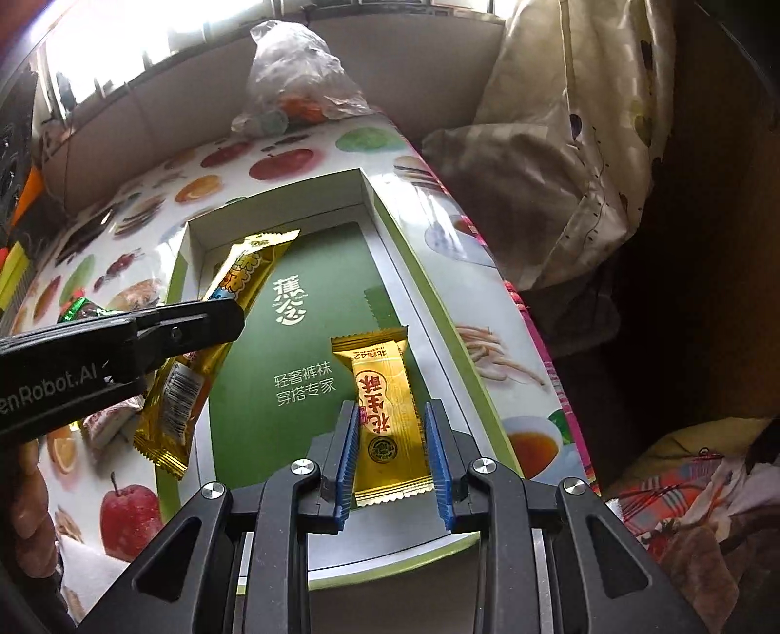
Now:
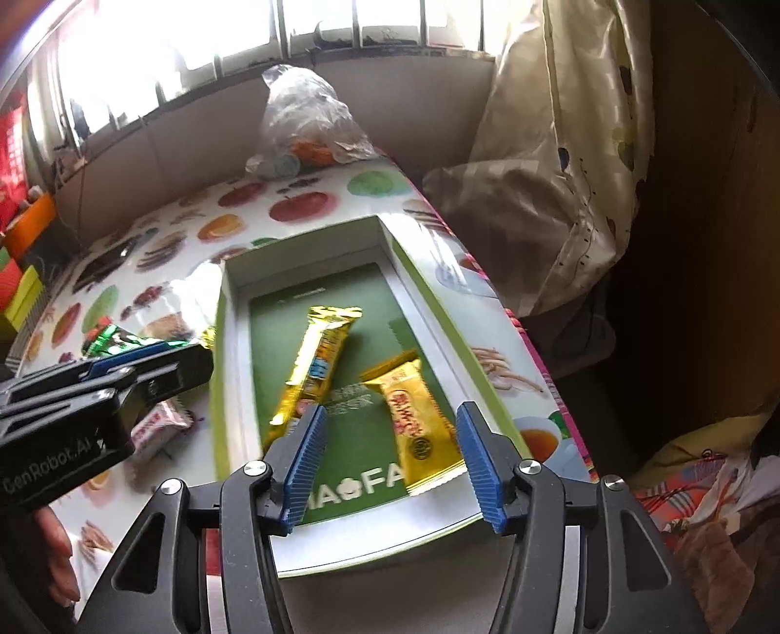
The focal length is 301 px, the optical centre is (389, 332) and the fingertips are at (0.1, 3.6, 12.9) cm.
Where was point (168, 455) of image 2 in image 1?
[125, 438]
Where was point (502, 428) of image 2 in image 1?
[485, 429]
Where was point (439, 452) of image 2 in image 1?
[406, 459]
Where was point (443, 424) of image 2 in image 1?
[417, 425]
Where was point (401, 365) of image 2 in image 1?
[378, 344]
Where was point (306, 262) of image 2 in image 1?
[280, 221]
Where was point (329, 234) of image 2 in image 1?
[305, 189]
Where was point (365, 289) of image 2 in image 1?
[342, 252]
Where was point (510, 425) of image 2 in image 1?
[497, 426]
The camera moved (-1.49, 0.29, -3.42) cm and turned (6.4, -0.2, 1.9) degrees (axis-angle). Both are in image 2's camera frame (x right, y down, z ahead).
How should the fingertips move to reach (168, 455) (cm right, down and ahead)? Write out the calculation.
Match in image 1: (125, 438)
Lens distortion: too large to triangulate
Depth ≈ 15.8 cm
Right of the camera ≈ -15.7 cm
Down from the camera ≈ 8.8 cm
From the fingertips = (right, down, depth) - fingertips = (-15.7, 8.8, 15.8) - (0.1, 3.6, 12.9) = (-15.8, 5.2, 2.9) cm
If I closed now, would that point be between the fingertips? no
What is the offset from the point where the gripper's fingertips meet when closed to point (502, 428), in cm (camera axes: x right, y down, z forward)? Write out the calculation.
Match in image 1: (485, 429)
Lens distortion: small
With the camera's turn undone = (485, 429) rotated by (-6.4, 0.2, -1.9) degrees = (494, 464)
Shift in y = 464 - 428 = 36 px
Pixels from centre = 464 - 332 = 132 px
Depth = (focal length * move down - pixels from centre * move ahead) / shift = (301 * 0.29 - 132 * (-3.42)) / 36 = (87.29 - (-451.44)) / 36 = 538.73 / 36 = 15.0 cm
Right of the camera ≈ 6.1 cm
Down from the camera ≈ 5.3 cm
From the fingertips = (right, down, depth) - fingertips = (6.1, 5.3, 15.0) - (0.1, 3.6, 12.9) = (6.0, 1.7, 2.1) cm
If I closed now, would that point be between the fingertips? no
